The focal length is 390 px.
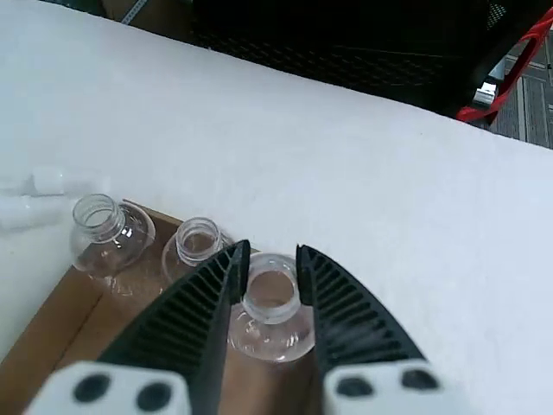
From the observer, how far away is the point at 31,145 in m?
0.361

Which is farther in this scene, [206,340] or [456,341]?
[456,341]

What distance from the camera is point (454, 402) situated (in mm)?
72

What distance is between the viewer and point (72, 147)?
36.4 centimetres

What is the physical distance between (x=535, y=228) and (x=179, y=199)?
0.314 meters

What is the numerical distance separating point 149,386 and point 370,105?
37.8 cm

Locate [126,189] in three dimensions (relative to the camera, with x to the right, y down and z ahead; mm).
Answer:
(-135, -16, 339)

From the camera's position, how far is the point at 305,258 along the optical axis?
12.9 centimetres

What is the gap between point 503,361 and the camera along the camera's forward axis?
28.2 centimetres

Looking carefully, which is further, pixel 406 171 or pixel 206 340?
pixel 406 171

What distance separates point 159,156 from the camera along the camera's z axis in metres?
0.359

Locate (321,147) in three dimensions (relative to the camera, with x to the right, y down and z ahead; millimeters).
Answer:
(37, -57, 369)

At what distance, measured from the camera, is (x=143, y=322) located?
95mm

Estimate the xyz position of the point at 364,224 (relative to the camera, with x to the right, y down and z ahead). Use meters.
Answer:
(0.069, 0.014, 0.329)

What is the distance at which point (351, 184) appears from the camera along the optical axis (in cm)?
34.9

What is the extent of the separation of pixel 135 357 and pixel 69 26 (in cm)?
49.1

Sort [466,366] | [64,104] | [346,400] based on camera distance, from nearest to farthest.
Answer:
[346,400]
[466,366]
[64,104]

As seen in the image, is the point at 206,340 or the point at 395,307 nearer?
the point at 206,340

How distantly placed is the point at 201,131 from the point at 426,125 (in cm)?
22.6

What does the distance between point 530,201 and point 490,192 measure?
0.038 meters

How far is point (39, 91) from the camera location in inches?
15.60

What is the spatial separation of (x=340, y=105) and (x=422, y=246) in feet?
0.550

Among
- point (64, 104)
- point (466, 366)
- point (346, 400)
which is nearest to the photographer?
point (346, 400)
